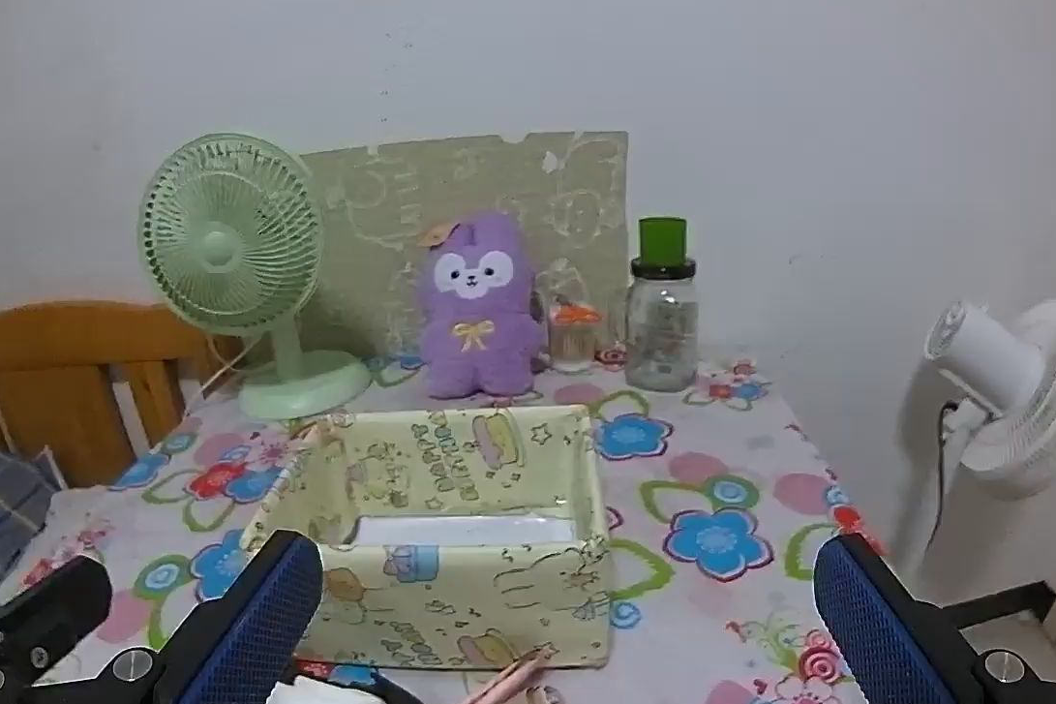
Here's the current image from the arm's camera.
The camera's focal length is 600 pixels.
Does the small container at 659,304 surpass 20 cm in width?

No

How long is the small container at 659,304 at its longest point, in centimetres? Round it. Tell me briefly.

The longest visible dimension of the small container at 659,304 is 19 cm.

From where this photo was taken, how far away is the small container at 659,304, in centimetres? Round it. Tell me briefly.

The z-distance from the camera to the small container at 659,304 is 62 cm.

